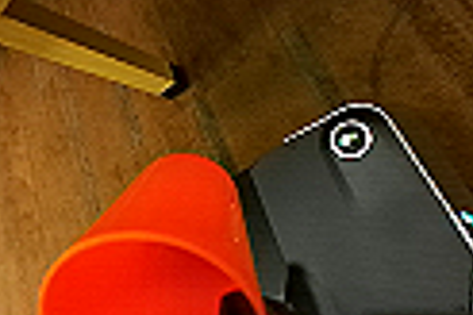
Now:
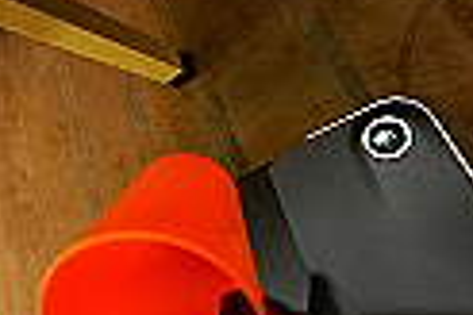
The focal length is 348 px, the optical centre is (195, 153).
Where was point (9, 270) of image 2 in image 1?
[9, 279]
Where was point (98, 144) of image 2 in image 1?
[95, 153]
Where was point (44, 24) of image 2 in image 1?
[45, 43]
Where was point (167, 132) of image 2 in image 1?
[161, 141]
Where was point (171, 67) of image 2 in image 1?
[162, 79]
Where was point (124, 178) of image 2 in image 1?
[121, 185]
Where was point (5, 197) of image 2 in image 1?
[6, 208]
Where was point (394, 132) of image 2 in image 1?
[356, 134]
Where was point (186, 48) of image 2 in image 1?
[178, 61]
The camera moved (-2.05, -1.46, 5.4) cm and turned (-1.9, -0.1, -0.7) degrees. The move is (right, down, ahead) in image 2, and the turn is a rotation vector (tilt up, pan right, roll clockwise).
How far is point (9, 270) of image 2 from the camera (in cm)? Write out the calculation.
In image 1: (9, 279)
Lens distortion: small
Corrected for the turn = (9, 279) rotated by (1.9, 0.1, 0.7) degrees = (10, 264)
Disparity in y = 264 - 270 = -6 px, too small to triangulate
Depth by eye ≈ 169.4 cm
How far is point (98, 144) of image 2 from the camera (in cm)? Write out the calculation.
In image 1: (95, 153)
Lens distortion: small
Corrected for the turn = (95, 153) rotated by (1.9, 0.1, 0.7) degrees = (96, 140)
Disparity in y = 140 - 144 = -4 px, too small to triangulate
Depth by eye ≈ 131.3 cm
